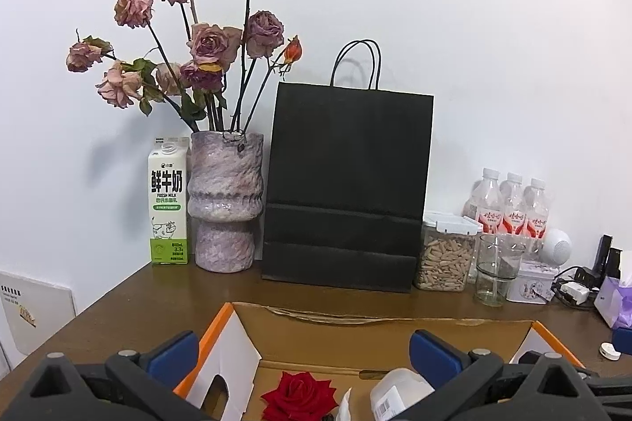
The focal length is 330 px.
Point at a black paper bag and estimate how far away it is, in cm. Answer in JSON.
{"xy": [347, 171], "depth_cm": 50.4}
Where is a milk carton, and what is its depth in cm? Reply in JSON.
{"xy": [168, 177], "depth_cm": 54.1}
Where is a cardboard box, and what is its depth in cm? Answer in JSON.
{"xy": [249, 343], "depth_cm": 31.3}
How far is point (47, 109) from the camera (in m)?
0.608
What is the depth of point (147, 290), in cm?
47.4
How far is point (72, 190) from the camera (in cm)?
66.6
